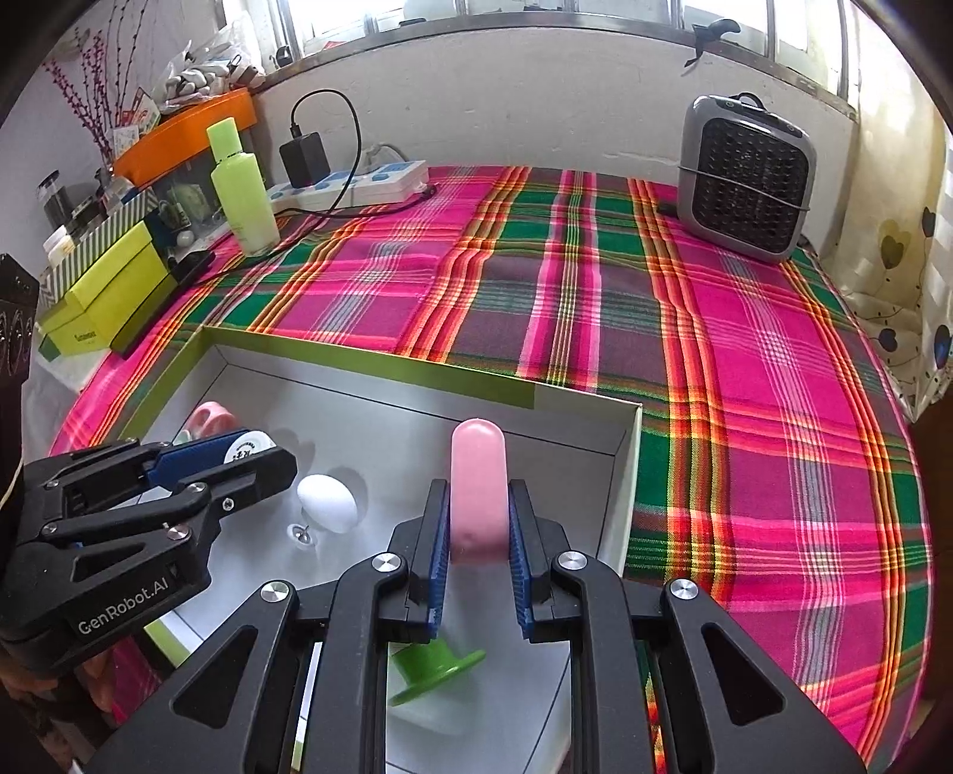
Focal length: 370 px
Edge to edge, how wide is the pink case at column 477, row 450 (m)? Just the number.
0.018
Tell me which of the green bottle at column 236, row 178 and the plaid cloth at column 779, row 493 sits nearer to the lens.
plaid cloth
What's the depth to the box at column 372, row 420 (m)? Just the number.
0.164
